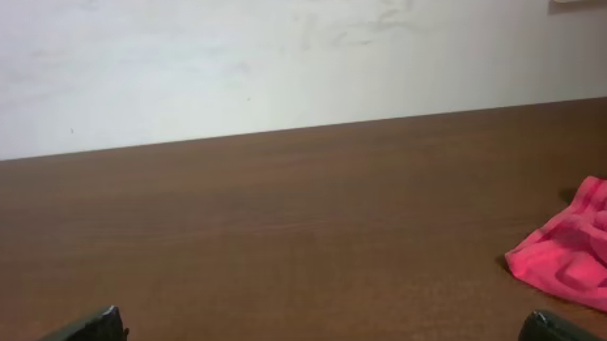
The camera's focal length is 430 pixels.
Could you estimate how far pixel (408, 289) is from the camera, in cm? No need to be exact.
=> 33 centimetres
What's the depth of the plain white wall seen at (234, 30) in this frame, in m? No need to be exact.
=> 0.58 metres
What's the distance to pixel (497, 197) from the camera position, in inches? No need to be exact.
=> 17 inches
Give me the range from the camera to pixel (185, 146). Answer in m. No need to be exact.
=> 0.63 metres
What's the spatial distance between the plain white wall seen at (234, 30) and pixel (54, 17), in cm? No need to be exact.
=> 23 centimetres
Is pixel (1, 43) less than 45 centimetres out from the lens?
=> No
